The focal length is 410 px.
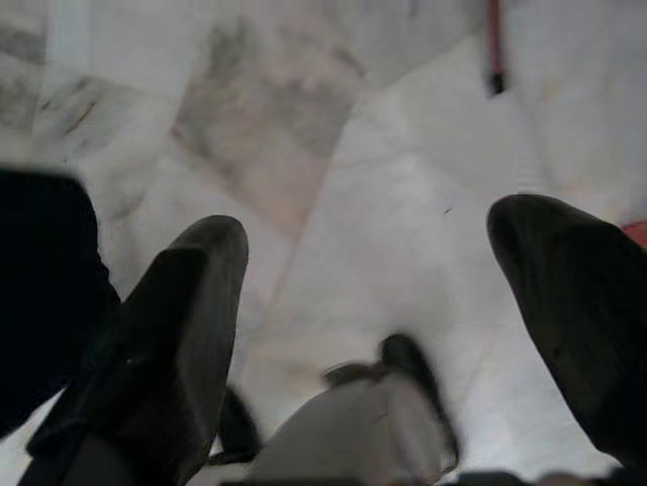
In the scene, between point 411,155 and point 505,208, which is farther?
point 411,155

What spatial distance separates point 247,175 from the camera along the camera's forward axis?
65.2 cm

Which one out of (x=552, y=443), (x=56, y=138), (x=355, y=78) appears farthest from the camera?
(x=56, y=138)

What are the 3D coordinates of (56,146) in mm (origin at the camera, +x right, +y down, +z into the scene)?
(-524, -185, 805)

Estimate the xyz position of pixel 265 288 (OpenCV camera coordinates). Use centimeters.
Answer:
(-8.9, 7.3, 63.3)

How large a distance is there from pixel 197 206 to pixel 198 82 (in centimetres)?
21.5

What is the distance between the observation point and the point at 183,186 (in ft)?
2.241

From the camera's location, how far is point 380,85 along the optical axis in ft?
1.992

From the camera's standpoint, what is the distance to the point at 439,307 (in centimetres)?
56.6

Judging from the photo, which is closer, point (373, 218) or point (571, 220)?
point (571, 220)

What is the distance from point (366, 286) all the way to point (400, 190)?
14.5 centimetres

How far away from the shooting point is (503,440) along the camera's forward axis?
1.753ft

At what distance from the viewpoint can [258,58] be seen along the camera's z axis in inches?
26.19

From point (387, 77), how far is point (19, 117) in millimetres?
748

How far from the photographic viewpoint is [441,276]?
1.864 feet

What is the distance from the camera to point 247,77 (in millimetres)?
668

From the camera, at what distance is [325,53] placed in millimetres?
633

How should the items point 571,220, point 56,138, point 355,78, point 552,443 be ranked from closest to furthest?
point 571,220 < point 552,443 < point 355,78 < point 56,138

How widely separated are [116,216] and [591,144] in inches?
29.15

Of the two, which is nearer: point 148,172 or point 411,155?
point 411,155

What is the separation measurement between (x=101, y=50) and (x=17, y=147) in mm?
262

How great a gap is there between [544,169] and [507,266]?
52.4 centimetres

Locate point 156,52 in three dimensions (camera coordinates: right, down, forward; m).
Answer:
(-0.307, -0.345, 0.751)
